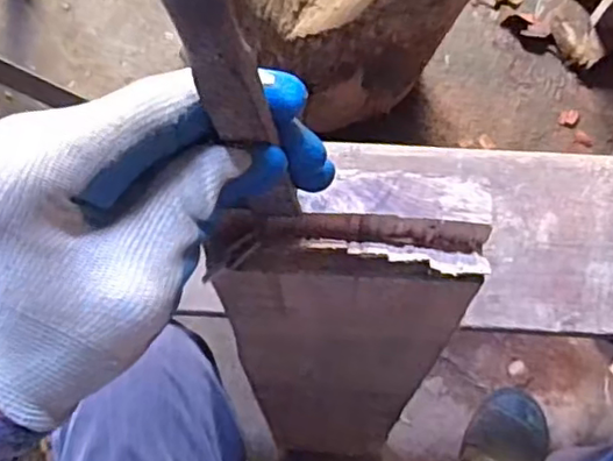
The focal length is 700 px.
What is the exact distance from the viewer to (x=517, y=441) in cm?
88.8

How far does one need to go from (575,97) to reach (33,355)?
1.028m

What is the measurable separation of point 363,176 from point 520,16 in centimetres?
93.5

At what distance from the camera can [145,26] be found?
109.4 centimetres

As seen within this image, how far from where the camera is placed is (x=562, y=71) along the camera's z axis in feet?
3.596

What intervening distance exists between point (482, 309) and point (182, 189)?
333mm

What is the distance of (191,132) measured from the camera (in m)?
0.209

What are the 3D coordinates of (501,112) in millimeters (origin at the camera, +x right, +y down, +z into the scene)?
(297, -180, 1074)

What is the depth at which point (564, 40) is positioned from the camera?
1.088m

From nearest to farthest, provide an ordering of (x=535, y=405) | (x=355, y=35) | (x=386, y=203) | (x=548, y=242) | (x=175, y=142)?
(x=175, y=142), (x=386, y=203), (x=548, y=242), (x=355, y=35), (x=535, y=405)

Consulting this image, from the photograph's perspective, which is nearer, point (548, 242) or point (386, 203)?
point (386, 203)

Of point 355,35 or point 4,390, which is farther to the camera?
point 355,35

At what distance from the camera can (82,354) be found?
21.6cm

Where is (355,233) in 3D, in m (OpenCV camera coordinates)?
(0.021, 0.001, 0.305)

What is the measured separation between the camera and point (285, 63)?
84.6 cm

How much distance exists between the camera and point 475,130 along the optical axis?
1.058 metres

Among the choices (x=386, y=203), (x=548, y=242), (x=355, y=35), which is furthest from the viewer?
(x=355, y=35)

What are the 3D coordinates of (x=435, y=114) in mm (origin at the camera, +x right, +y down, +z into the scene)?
(196, -177, 1070)

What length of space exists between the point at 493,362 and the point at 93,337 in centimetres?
80.3

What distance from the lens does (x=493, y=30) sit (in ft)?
3.661

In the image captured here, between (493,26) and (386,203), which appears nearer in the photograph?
(386,203)

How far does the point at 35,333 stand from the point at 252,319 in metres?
0.174

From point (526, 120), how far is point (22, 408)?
970mm
